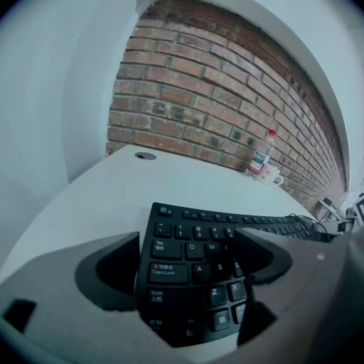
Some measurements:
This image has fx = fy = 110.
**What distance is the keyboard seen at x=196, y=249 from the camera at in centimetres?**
Roughly 9 centimetres from the viewpoint.

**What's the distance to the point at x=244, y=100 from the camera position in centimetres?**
The camera is 32 centimetres from the point at x=244, y=100.

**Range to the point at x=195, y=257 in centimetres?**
8 centimetres, roughly.

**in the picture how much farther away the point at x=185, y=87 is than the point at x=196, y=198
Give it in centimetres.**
By about 10 centimetres.

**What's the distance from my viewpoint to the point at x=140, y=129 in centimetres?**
36 centimetres, roughly.

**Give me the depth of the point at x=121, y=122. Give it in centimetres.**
It's about 33 centimetres away.

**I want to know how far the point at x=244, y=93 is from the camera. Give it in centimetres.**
The camera is 31 centimetres from the point at x=244, y=93.

